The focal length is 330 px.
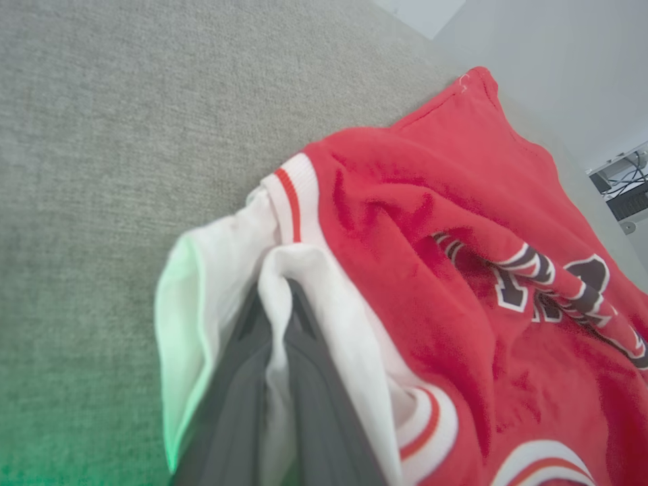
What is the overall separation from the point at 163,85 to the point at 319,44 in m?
0.10

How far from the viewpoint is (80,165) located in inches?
3.06

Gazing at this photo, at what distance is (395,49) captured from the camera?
21.4cm

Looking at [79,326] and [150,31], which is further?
[150,31]

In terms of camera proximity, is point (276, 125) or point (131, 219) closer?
point (131, 219)

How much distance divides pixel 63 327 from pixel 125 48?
0.302ft

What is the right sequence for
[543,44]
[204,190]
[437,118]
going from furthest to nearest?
[543,44] → [437,118] → [204,190]

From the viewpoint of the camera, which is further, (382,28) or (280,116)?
(382,28)

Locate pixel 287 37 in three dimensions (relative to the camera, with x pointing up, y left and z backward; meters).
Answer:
(0.100, 0.017, -0.153)

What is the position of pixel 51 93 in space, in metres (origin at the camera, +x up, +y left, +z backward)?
(0.042, 0.076, -0.080)

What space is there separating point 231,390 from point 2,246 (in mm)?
60

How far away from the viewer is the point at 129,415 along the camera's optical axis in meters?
0.07

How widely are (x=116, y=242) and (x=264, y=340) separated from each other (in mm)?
45

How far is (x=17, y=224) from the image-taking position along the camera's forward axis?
0.216 feet

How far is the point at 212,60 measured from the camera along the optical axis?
0.390 feet

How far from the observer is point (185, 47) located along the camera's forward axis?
114 millimetres

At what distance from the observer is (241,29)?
13.7 cm

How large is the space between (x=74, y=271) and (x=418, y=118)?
0.566 feet

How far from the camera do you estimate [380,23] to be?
22.3cm

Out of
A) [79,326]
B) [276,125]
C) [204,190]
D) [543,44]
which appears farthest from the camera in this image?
[543,44]

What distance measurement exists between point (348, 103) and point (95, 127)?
0.11 meters

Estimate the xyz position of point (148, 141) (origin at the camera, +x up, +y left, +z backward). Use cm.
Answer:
(3.0, 5.2, -9.1)

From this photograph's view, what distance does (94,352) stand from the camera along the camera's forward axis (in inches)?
2.63
